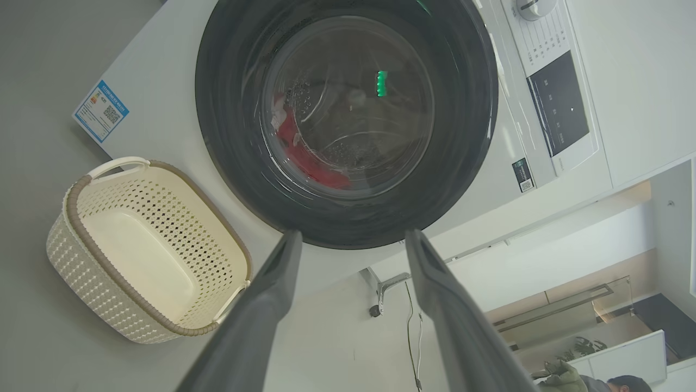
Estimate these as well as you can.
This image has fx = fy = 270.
Seen from the camera, which is farther off, pixel (x=215, y=30) or pixel (x=509, y=83)?

pixel (x=509, y=83)

Seen from the camera, which is farther off, pixel (x=106, y=372) or pixel (x=192, y=350)?

pixel (x=192, y=350)

Let me know the depth of pixel (x=117, y=355). Use centimetres.

38

What's the range from the camera to pixel (x=79, y=339) (centimetres)?

35

Guess how far pixel (x=107, y=374) is from the lens. Use centimetres.

36

